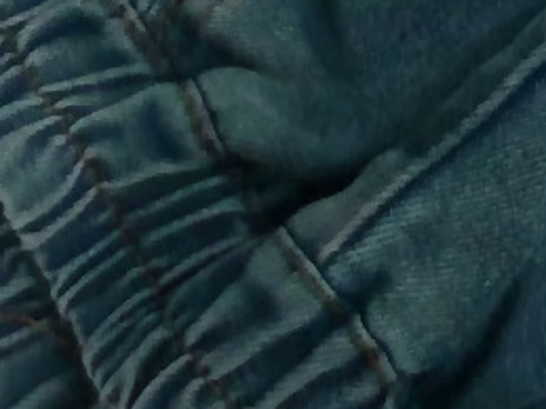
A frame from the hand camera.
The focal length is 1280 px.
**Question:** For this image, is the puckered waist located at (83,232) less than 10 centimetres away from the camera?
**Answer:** nope

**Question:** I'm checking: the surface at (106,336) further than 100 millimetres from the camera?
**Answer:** yep

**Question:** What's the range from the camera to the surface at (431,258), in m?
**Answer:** Around 0.232 metres.

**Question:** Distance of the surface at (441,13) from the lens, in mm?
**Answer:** Depth: 249 millimetres.

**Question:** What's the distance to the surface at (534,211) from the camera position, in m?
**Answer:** Approximately 0.235 metres.

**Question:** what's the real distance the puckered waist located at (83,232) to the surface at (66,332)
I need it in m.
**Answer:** Looks like 0.021 metres.

